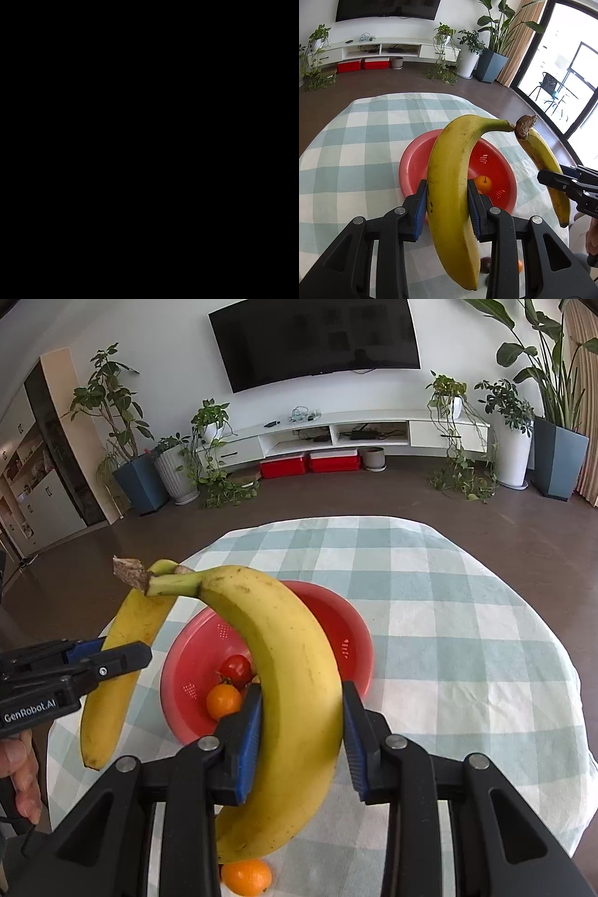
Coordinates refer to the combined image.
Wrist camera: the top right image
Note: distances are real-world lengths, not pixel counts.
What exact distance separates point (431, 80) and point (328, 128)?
1.555m

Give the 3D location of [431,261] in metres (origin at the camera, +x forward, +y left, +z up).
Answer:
(0.166, 0.025, -0.170)

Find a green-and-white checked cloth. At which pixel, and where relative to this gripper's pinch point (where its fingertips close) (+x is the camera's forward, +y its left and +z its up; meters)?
[359,147], offset (0.122, 0.183, 0.037)

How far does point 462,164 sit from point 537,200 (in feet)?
0.991

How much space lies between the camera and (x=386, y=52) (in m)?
1.350

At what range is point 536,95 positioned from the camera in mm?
2174

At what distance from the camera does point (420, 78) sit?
155.6 centimetres

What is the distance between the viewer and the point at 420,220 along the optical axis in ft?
0.263

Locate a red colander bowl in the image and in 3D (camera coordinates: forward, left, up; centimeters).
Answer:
(414, 165), at (22.8, 5.5, -2.7)

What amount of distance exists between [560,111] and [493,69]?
55.06 inches

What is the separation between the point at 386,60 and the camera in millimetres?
1448

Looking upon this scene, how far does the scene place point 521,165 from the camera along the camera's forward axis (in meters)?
0.354

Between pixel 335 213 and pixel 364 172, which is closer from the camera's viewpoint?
pixel 335 213

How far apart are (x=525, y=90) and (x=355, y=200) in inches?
117.92

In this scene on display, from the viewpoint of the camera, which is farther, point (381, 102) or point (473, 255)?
point (381, 102)

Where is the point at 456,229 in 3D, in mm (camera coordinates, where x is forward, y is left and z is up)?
(88, -6, -56)

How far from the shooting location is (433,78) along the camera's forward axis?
1635mm

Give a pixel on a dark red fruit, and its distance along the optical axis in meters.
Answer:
[485, 264], 0.161 meters

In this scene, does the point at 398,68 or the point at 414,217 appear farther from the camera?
the point at 398,68

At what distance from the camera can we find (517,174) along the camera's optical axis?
12.91 inches
